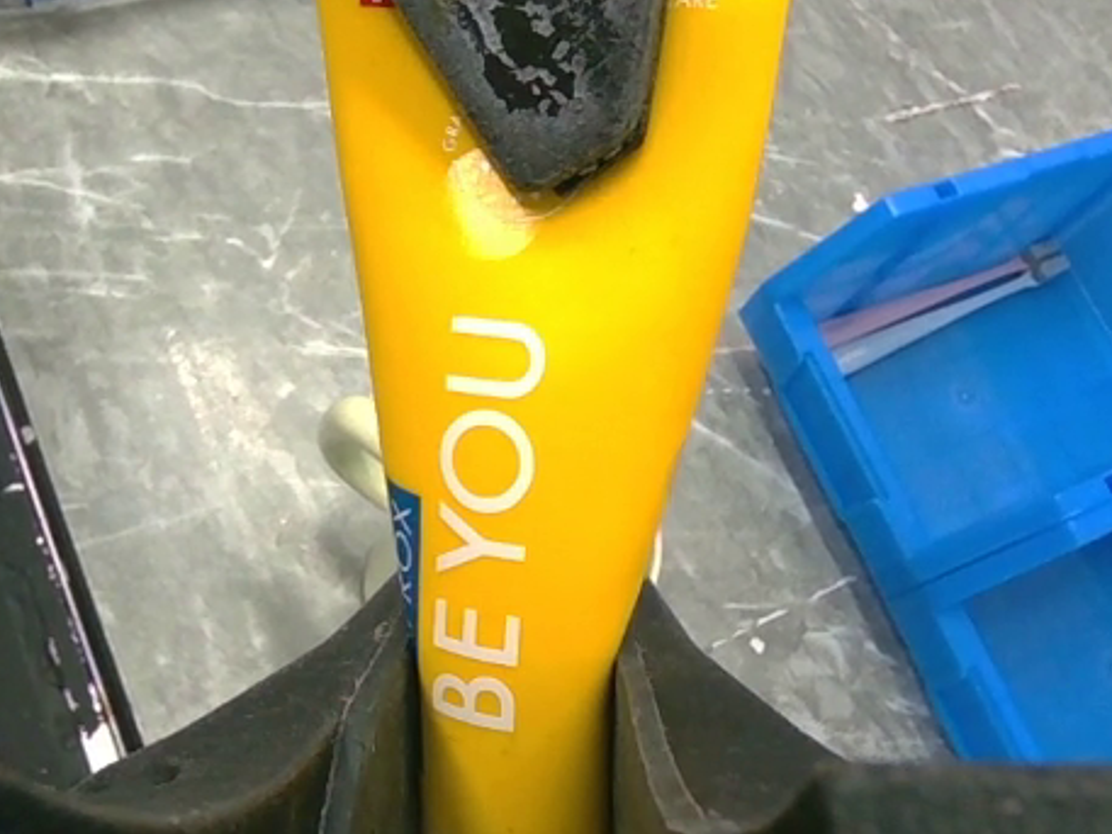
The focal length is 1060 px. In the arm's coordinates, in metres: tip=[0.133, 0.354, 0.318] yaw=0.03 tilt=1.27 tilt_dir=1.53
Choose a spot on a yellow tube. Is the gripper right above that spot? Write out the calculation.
Yellow tube: at (548, 297)
Where the gripper would land: (523, 577)
Offset right in the picture: about -0.008 m, after correcting for the viewing angle (in raw pixels, the point is right of the landing spot)
Offset up in the picture: about 0.009 m
Picture right, in the arm's axes = (cos(yaw), sin(yaw)) = (cos(0.03), sin(0.03)) = (1.000, 0.030)
Picture up, in the arm's axes = (-sin(yaw), cos(yaw)) = (-0.030, 1.000)
Move = offset right * picture right + offset up * picture up = -0.008 * (1.000, 0.030) + 0.009 * (-0.030, 1.000) = (-0.008, 0.009) m
Goal = tip + move = (0.133, 0.354) + (-0.008, 0.009) = (0.125, 0.363) m
Length of the move = sqrt((-0.008)^2 + 0.009^2) = 0.012 m
Lined up (within 0.02 m)? 0.012 < 0.02, so yes
